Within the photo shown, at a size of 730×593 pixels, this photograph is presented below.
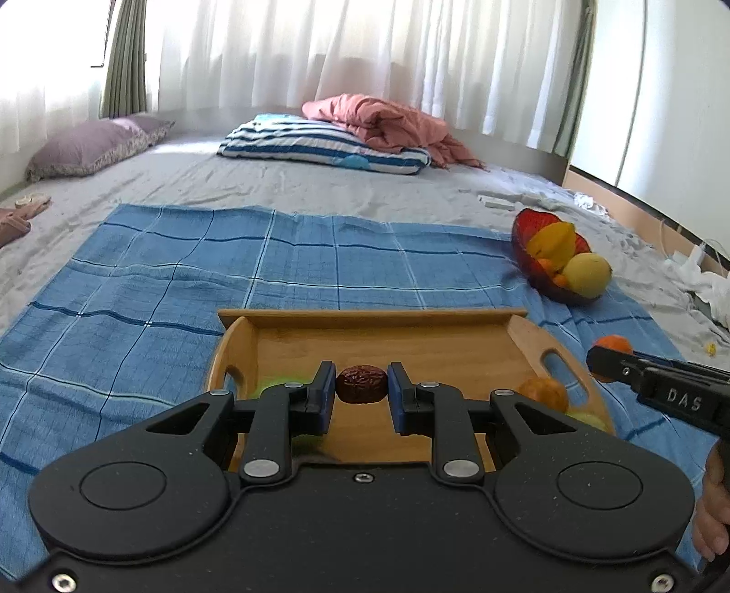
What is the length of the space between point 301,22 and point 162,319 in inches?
58.71

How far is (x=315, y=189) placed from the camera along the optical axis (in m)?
0.81

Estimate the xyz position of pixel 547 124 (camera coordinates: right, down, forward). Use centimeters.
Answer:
(101.6, -90.1, 152.6)

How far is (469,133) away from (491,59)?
1.415 ft

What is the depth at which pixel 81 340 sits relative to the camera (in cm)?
27.4

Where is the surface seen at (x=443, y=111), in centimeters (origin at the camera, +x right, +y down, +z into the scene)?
(38.5, -85.5, 146.1)

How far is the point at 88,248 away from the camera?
1.302 feet

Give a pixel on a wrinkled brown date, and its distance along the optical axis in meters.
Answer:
[362,384], 0.133 meters

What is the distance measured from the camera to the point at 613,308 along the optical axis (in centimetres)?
50.3

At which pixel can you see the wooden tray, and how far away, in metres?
[374, 347], 0.347 metres

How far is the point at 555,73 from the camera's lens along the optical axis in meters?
1.37

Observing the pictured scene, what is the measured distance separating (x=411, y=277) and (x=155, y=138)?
134.4 cm

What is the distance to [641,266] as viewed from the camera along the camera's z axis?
2.376 feet

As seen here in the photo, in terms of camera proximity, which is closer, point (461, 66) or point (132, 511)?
point (132, 511)

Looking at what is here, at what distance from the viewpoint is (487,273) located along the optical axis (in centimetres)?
53.6

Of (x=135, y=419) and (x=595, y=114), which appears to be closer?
(x=135, y=419)

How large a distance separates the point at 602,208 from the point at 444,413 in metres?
1.56

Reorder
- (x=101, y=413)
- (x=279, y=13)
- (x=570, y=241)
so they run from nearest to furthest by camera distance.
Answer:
1. (x=101, y=413)
2. (x=570, y=241)
3. (x=279, y=13)

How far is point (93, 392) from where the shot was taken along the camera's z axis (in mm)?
229
